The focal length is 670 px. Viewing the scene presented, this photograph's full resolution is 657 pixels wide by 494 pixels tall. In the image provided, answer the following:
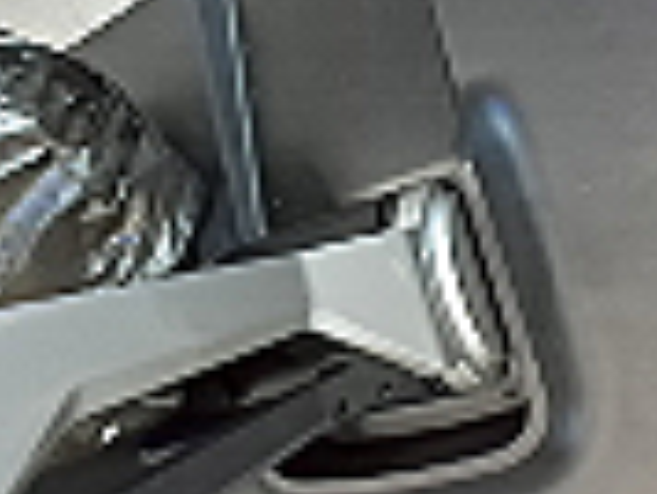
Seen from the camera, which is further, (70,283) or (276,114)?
(276,114)

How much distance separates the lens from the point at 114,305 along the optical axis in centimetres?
19.6

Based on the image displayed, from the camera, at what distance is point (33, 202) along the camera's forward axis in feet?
1.13

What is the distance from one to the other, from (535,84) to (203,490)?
11.03 inches

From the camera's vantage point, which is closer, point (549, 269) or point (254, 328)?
point (254, 328)

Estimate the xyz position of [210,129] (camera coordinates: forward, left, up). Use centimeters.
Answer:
(50.0, 8.4, 8.6)

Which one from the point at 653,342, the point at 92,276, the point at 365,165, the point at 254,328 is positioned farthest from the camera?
the point at 365,165

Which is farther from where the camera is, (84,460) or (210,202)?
(210,202)

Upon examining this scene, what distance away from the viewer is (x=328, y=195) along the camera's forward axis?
48.3 cm

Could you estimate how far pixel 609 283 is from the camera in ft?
1.06

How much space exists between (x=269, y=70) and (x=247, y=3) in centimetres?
7.8

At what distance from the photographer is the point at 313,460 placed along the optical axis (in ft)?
1.50

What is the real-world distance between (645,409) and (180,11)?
0.45 metres

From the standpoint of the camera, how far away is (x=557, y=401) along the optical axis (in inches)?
12.82

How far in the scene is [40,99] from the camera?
36.1 cm

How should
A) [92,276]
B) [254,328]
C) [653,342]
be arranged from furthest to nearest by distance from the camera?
[92,276] → [653,342] → [254,328]

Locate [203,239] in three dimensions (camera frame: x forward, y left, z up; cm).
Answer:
(48.7, 8.6, 0.5)

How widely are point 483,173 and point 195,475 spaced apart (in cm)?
24.5

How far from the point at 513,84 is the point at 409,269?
0.14 metres

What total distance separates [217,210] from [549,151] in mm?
234

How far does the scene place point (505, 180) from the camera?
376mm

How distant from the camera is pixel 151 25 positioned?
0.57 m

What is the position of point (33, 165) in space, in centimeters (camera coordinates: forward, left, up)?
(34.7, 14.1, 4.0)
